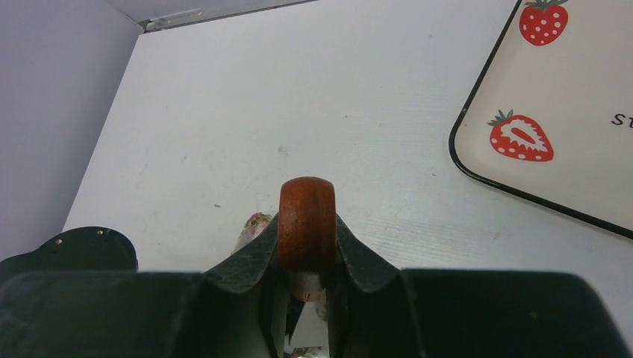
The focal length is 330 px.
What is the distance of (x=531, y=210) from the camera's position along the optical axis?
0.305m

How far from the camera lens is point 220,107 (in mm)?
547

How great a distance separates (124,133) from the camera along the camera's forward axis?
65.4 cm

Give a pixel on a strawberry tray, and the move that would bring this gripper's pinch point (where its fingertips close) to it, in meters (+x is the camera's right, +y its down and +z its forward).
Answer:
(575, 67), offset (0.266, -0.130, 0.173)

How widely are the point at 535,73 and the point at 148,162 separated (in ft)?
1.960

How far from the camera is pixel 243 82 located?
0.540 meters

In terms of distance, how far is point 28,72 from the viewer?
618mm

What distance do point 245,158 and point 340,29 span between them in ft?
0.780

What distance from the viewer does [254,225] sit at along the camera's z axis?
0.439 meters

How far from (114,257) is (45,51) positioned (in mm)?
667

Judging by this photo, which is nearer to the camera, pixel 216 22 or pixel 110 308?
pixel 110 308

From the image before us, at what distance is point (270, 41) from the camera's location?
1.773 ft

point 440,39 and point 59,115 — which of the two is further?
point 59,115

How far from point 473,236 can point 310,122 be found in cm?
25.1

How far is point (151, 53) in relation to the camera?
699 millimetres

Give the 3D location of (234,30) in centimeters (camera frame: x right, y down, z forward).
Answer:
(-14.8, -27.4, 59.4)

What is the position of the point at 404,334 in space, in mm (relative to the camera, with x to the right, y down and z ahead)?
(9, 15, 31)

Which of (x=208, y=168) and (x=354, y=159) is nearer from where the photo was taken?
(x=354, y=159)

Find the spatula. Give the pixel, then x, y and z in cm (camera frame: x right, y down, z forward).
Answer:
(307, 201), at (-0.2, 0.6, 9.0)
